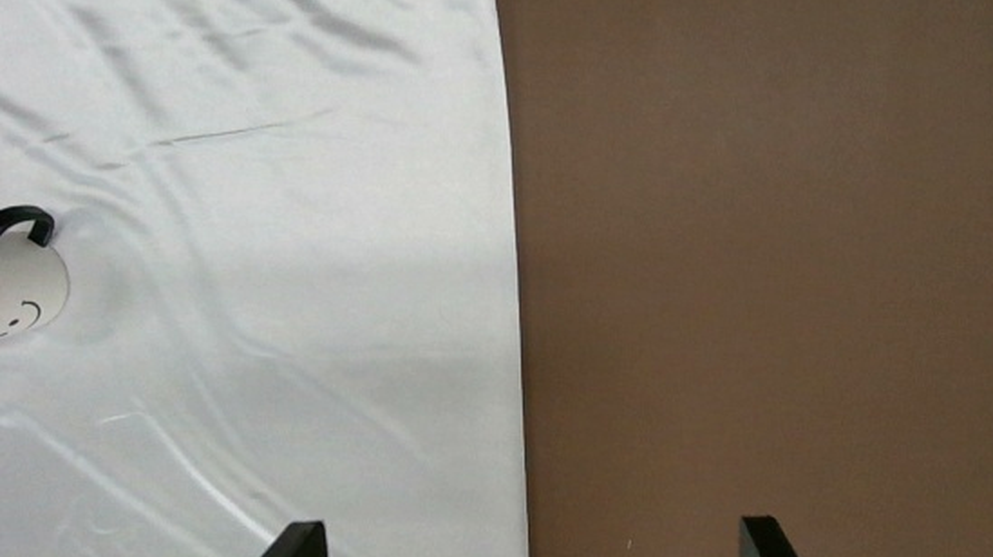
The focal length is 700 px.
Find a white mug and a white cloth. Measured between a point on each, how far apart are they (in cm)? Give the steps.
White mug: at (33, 275), depth ≈ 57.1 cm
White cloth: at (255, 109), depth ≈ 59.0 cm
Offset in the image plane ≈ 22.5 cm
Depth offset = 59.0 - 57.1 = 1.9 cm
Distance = sqrt(offset in the image plane^2 + depth offset^2) = sqrt(22.5^2 + 1.9^2) = 22.6 cm
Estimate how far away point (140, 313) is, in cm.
61.7
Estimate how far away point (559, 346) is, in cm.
61.9
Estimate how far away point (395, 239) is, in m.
0.60
